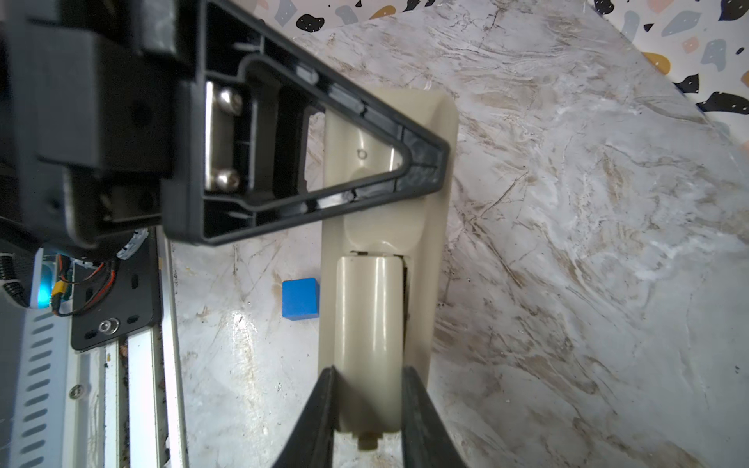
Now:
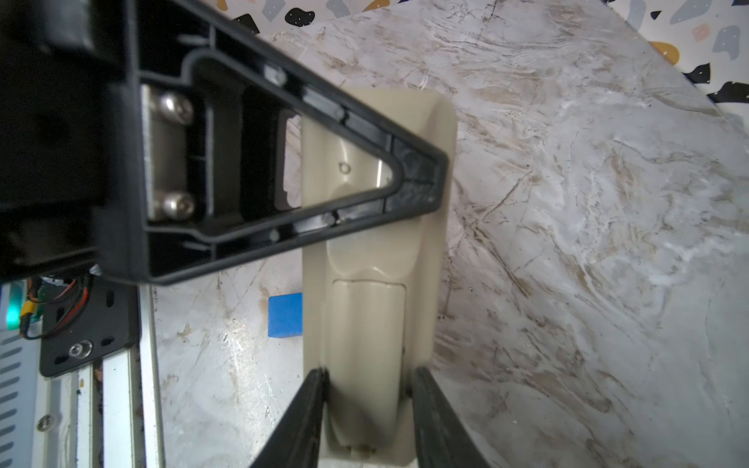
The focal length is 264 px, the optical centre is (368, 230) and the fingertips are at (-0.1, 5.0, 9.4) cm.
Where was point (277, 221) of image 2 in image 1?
[305, 196]
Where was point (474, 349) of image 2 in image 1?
[471, 334]
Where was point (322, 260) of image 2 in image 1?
[339, 234]
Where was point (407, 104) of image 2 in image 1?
[416, 101]
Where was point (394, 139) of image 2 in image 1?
[404, 129]
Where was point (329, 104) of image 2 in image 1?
[350, 100]
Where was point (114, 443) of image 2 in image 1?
[139, 412]
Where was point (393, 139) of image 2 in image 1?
[404, 130]
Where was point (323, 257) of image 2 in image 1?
[340, 231]
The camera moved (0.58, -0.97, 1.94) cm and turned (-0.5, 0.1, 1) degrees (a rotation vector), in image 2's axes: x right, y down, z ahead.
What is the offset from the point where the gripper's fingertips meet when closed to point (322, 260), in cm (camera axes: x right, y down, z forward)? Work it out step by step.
In image 1: (339, 234)
Lens distortion: small
With the camera's turn undone = (339, 234) rotated by (0.5, -0.1, -1) degrees = (339, 232)
Shift in y = 232 − 260 = -28 px
Pixels from centre = 232 − 230 = 2 px
Depth = (focal length × move down − pixels from centre × move ahead) / shift = (264 × (-0.97) − 2 × 1.94) / (-28) = (-256.08 − 3.88) / (-28) = -259.96 / (-28) = 9.3 cm
Right of the camera = (x − centre x) × depth / focal length = (322 − 368) × 9.3 / 264 = -1.6 cm
Down from the camera = (y − centre y) × depth / focal length = (260 − 230) × 9.3 / 264 = 1.1 cm
Offset = (right, down, depth) − fingertips = (-1.6, 1.1, 9.3) − (-0.1, 5.0, 9.4) = (-1.5, -3.9, -0.1) cm
Would the fingertips close on that exact spot? no
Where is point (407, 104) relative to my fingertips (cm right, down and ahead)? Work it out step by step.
In image 1: (416, 101)
Lens distortion: small
With the camera's turn undone = (416, 101) rotated by (0.5, -0.1, -1) degrees = (413, 97)
Shift in y = 97 − 104 = -7 px, too small to triangulate
Depth by eye ≈ 8.5 cm
Right of the camera ≈ 1.3 cm
Down from the camera ≈ -3.8 cm
Offset = (right, down, depth) − fingertips = (1.3, -3.8, 8.5) − (-0.1, 5.0, 9.4) = (1.4, -8.8, -0.9) cm
Would the fingertips close on that exact spot? no
